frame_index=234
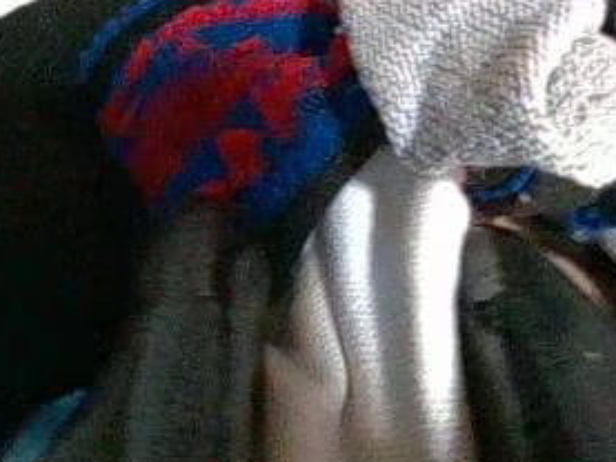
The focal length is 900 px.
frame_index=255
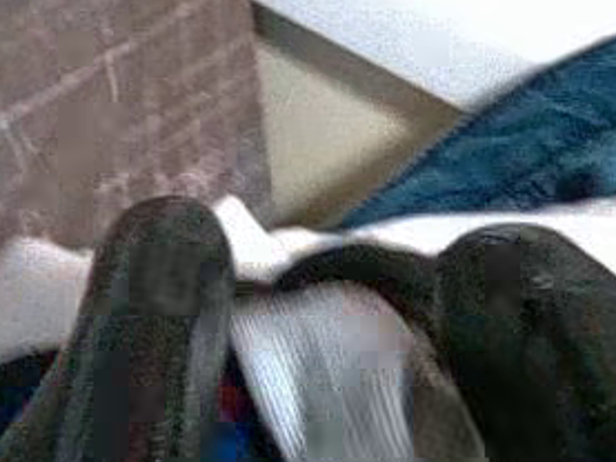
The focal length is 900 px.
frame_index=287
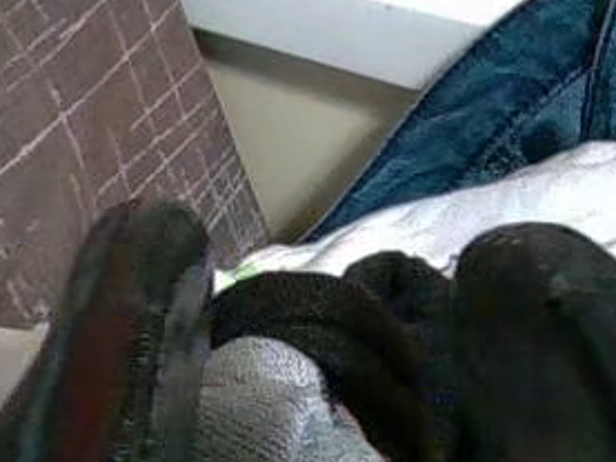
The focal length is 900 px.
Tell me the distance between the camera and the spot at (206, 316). Depth: 3.6 inches.
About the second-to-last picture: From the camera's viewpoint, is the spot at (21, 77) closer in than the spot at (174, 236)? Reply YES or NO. NO
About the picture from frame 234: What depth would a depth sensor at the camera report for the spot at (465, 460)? Looks like 3.0 inches.
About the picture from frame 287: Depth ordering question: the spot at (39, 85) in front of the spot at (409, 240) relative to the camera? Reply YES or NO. NO
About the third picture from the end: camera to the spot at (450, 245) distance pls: The camera is 3.3 inches from the spot at (450, 245).
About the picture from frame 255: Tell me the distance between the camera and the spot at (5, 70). Its depth is about 11.1 inches.
